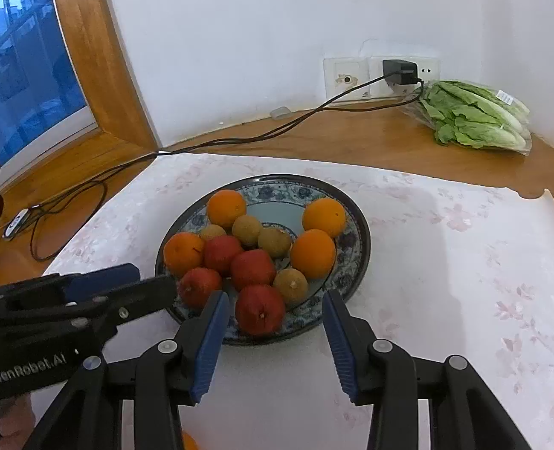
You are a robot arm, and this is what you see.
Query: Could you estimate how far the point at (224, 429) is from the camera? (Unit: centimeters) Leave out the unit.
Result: 12.3
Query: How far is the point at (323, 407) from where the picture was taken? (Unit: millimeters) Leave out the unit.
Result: 126
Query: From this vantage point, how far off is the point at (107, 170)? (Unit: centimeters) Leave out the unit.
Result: 41.7
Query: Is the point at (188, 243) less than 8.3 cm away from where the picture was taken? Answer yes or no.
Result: No.
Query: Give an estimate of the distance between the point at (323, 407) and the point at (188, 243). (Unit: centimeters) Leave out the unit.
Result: 14.9
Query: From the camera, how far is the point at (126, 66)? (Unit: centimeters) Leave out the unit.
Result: 33.7
